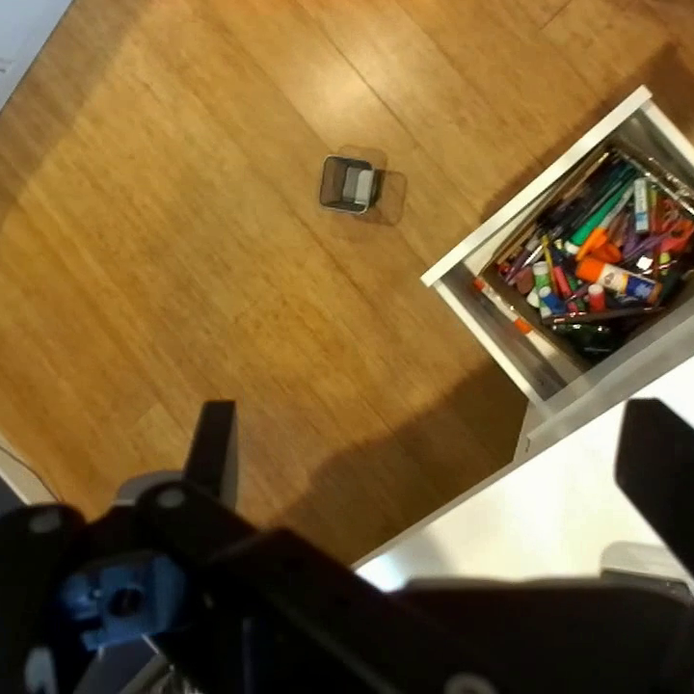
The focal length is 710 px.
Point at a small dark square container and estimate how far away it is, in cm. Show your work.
Position in the image: (333, 181)
Endpoints: (322, 179), (378, 191)
Span in the image = √((378 - 322)² + (191 - 179)²) = 57 px
Actual span ≈ 11.1 cm
Depth = focal length · actual span / span in the image = 710 · 11.1 / 57 = 138.3 cm
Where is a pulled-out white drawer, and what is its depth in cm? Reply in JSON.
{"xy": [540, 186], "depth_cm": 84.2}
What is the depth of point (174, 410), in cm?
166.8
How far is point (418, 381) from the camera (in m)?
1.44
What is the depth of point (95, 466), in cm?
179.4
